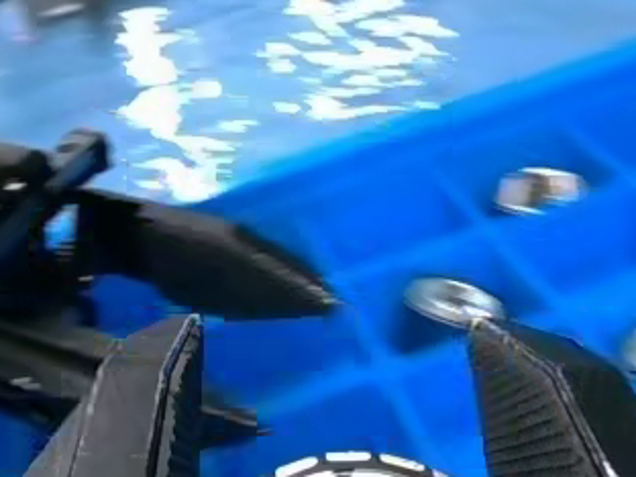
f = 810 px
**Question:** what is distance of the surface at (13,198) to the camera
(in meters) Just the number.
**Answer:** 0.182

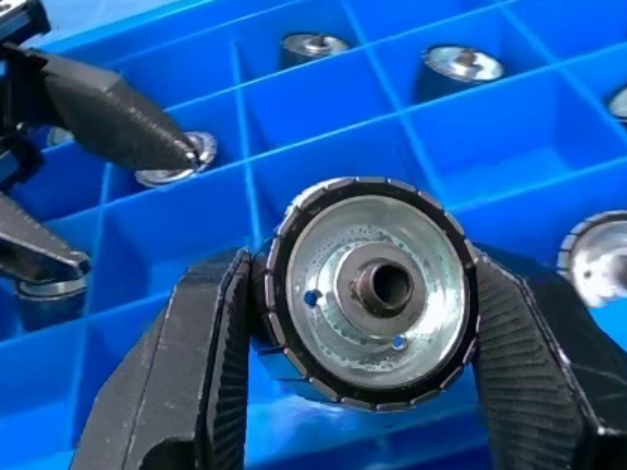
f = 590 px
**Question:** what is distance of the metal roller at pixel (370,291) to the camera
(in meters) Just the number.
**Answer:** 0.096

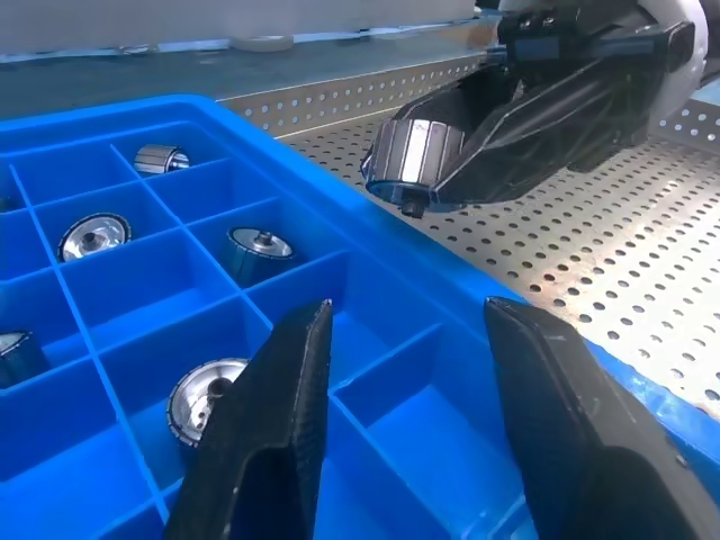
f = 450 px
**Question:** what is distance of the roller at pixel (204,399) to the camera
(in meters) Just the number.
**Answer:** 0.149

